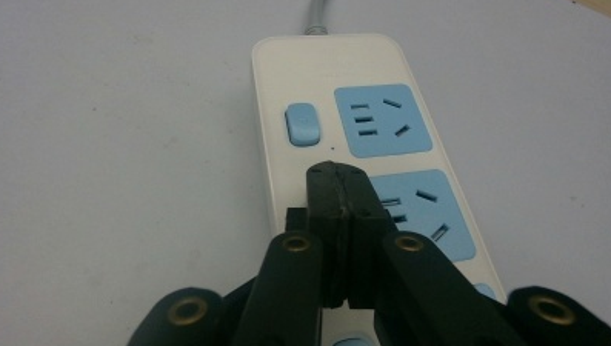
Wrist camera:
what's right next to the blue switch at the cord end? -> a blue socket panel
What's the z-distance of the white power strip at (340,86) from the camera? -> By my estimate, the white power strip at (340,86) is 14.0 cm from the camera.
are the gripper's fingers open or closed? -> the gripper's fingers look closed, with their tips together.
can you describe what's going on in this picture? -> a black robot gripper is held over a white power strip with blue socket panels and a blue switch. the strip lies on a plain greyish surface, with its grey cord running off the top of the view. nothing seems to be plugged into the sockets that can be seen.
